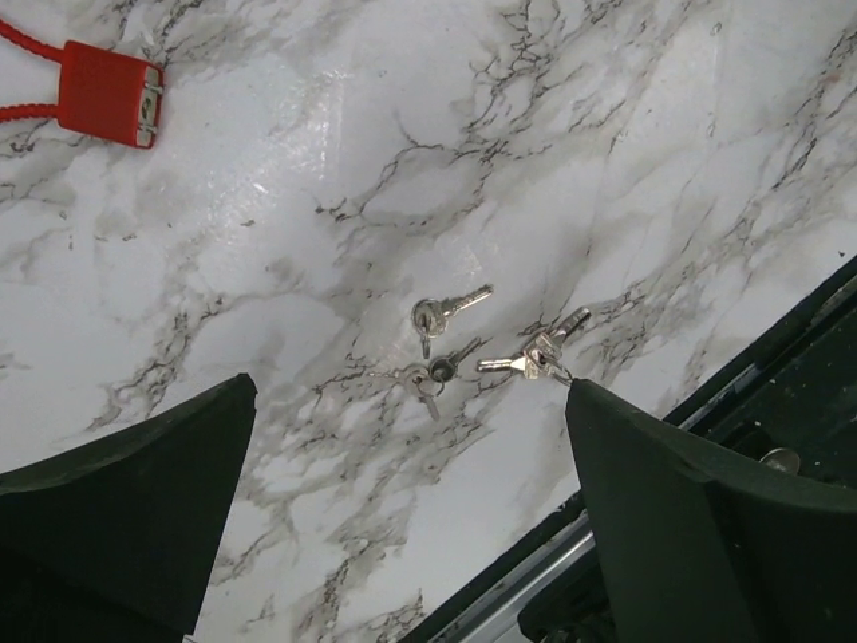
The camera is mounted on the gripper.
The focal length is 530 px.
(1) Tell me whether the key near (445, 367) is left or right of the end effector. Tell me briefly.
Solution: Right, judging by the image.
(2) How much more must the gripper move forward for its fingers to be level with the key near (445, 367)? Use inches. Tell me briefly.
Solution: About 3.2 inches, forward only.
